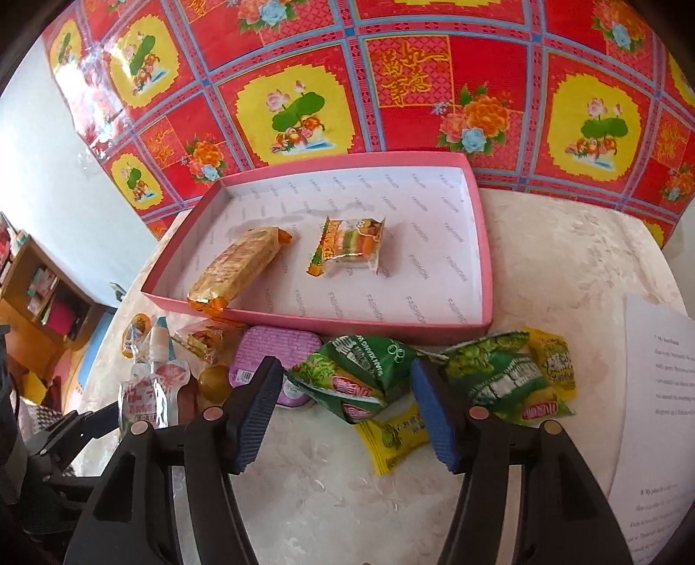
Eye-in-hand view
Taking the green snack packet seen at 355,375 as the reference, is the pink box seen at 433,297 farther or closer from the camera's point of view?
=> farther
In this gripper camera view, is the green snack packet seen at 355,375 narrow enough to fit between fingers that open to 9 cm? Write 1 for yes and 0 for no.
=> 1
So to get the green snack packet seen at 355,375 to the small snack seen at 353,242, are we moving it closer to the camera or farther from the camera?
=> farther
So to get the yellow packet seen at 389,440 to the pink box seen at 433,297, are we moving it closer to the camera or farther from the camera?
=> farther
